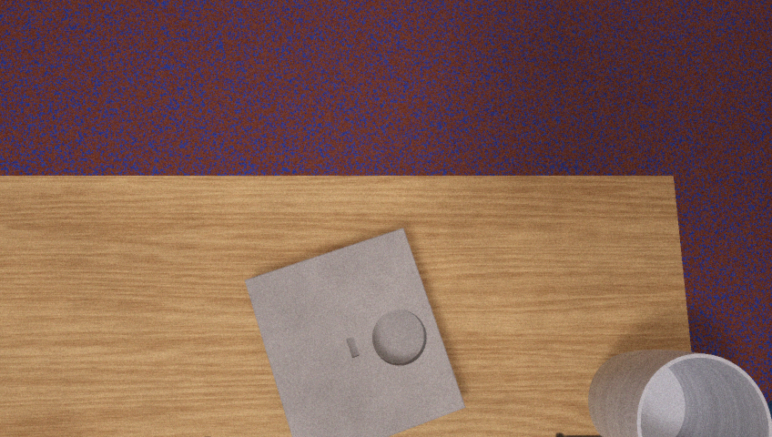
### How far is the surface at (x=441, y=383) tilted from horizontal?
0°

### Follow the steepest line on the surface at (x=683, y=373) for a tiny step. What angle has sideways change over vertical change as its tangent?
8°

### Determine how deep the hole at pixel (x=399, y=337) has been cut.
0.4 inches

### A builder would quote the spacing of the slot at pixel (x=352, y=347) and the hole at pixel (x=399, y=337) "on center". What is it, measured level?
1.0 inches

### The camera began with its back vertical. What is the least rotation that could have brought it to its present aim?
80°

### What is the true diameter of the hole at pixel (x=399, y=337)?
1.2 inches

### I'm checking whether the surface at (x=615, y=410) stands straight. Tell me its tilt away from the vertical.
2°

